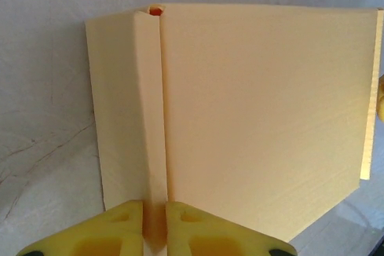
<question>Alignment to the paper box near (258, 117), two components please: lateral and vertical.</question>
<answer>Relative to where the gripper currently aims, the paper box near (258, 117) lies 39 millimeters to the right and 17 millimeters up.</answer>
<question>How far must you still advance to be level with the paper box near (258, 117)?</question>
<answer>The axial distance from the jaws to the paper box near (258, 117) is 33 millimeters.</answer>
